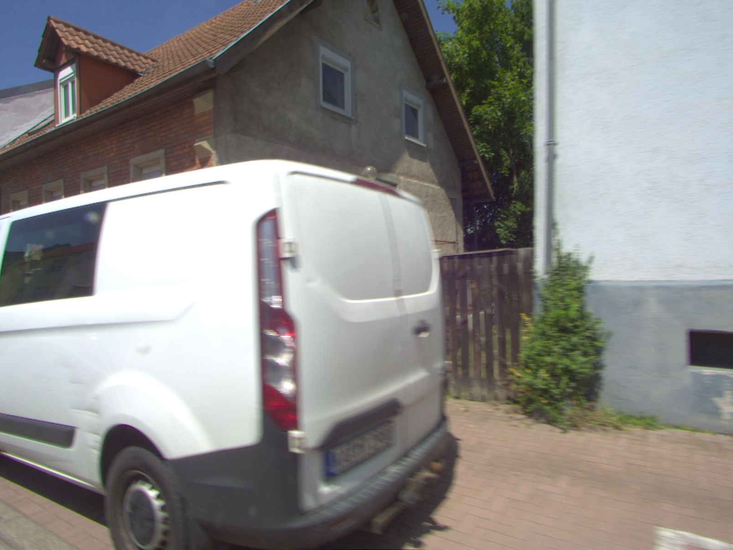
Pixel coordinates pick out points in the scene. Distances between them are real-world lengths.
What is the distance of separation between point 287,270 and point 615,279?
3519 mm

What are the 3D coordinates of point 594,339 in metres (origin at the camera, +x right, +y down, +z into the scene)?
(2.10, 0.57, 4.11)

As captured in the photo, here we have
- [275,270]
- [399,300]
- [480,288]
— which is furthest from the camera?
[480,288]

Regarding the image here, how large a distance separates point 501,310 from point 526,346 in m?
0.46

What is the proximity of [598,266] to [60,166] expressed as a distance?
12.0 meters

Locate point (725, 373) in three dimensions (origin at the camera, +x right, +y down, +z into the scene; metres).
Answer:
(2.98, 0.79, 3.70)

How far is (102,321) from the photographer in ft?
7.51

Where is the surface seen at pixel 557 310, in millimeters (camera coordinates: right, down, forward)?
(1811, 328, 4249)

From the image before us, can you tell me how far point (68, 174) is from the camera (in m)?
10.8

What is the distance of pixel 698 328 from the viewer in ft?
12.4

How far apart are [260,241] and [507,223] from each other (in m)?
15.0

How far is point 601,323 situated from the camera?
13.1 ft

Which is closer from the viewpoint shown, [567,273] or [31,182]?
[567,273]

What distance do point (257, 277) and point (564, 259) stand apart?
353 cm

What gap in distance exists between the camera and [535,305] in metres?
4.64

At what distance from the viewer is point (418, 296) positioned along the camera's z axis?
2.61m

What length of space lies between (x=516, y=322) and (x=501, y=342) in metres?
0.27

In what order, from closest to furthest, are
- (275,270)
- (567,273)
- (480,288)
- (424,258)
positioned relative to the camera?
(275,270) → (424,258) → (567,273) → (480,288)

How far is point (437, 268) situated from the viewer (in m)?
2.96

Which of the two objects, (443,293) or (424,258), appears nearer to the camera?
(424,258)

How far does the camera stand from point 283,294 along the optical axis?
6.09ft

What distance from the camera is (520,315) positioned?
4.75 meters

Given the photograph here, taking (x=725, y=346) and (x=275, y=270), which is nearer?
(x=275, y=270)
